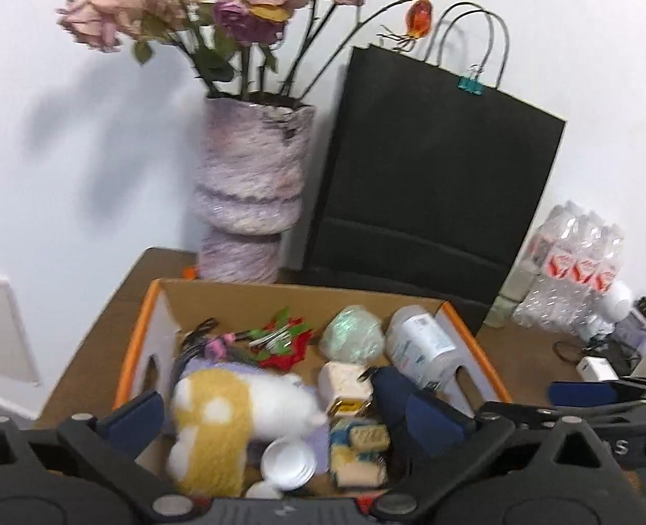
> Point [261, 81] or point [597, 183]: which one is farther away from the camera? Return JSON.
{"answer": "point [597, 183]"}
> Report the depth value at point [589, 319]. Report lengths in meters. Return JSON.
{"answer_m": 0.59}
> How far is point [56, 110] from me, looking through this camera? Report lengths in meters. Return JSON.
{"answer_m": 0.43}
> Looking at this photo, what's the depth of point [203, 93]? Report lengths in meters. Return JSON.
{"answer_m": 0.44}
